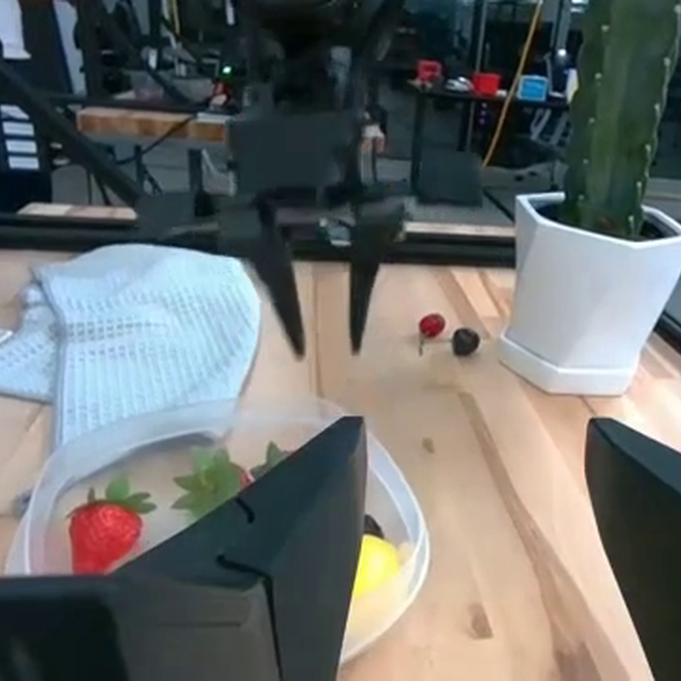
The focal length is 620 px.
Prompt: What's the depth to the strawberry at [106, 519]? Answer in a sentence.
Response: It's 28.6 cm away.

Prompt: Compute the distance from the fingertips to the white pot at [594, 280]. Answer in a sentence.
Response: I'd put it at 35.3 cm.

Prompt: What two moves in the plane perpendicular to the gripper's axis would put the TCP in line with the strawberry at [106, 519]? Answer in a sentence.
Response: I'd say 16.4 cm left and 12.5 cm down.

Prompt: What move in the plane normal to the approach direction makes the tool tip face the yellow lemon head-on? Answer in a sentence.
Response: Adjust 3.3 cm left and 12.0 cm down.

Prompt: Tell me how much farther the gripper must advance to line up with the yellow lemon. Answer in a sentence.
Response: That'd be 11.1 cm.

